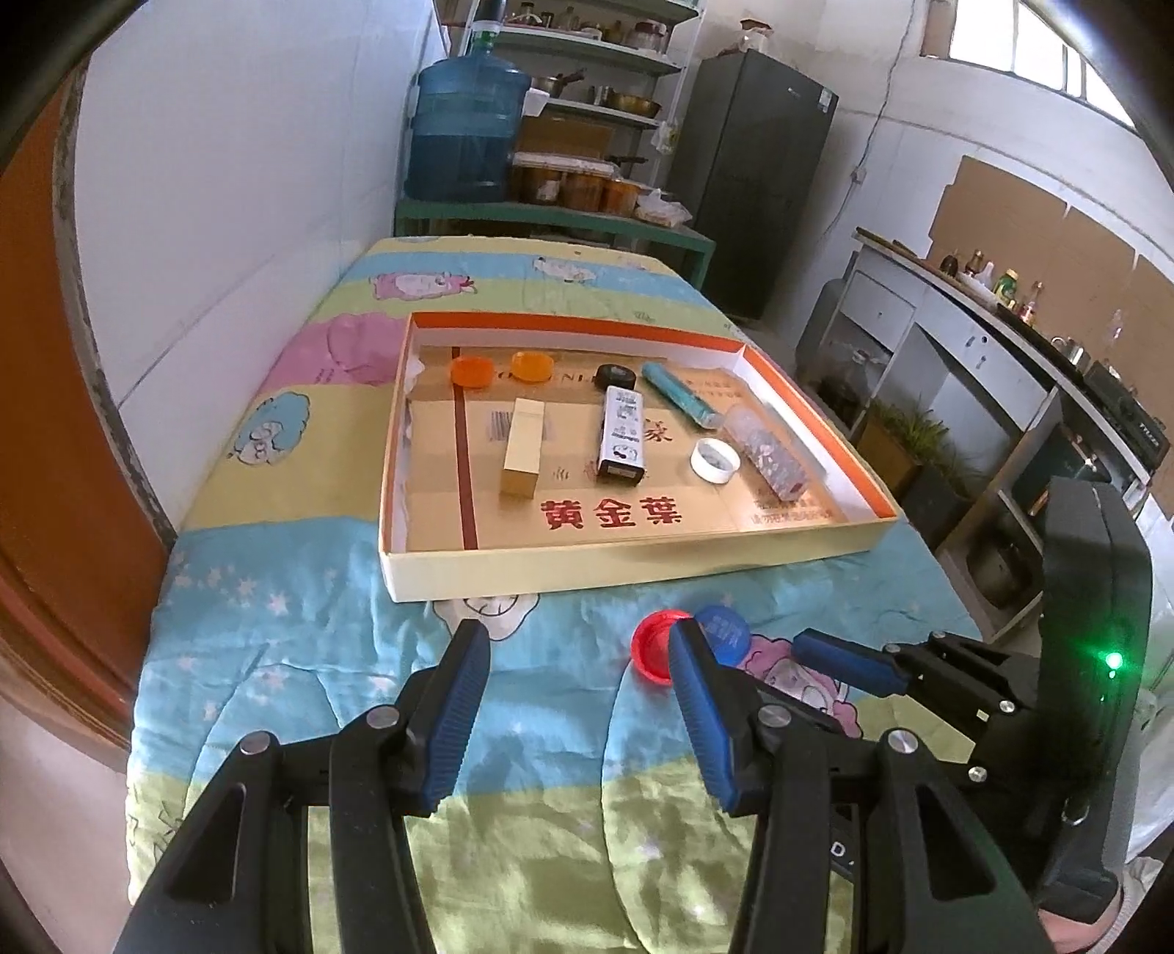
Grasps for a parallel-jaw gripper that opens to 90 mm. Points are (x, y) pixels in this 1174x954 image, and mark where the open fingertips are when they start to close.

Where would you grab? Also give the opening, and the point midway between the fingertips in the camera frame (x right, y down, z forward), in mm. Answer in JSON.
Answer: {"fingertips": [[496, 369], [564, 379]], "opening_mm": 50, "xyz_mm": [-38, -101, 316]}

